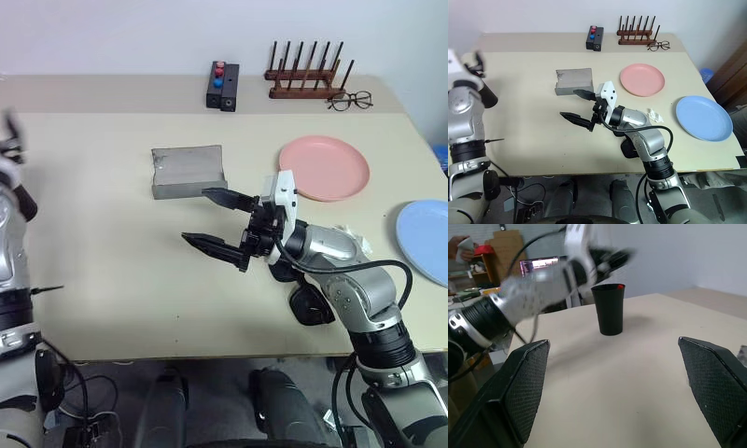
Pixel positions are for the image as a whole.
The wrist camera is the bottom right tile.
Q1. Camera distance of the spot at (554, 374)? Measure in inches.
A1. About 12.9 inches.

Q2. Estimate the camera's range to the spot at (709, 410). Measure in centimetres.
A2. About 7.3 centimetres.

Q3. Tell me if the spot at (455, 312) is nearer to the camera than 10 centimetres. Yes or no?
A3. No.

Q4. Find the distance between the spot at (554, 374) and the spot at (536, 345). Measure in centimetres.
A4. About 25.4 centimetres.

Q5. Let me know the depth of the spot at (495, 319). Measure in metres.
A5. About 0.262 metres.

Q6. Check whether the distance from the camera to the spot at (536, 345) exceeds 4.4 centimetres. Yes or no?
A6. Yes.

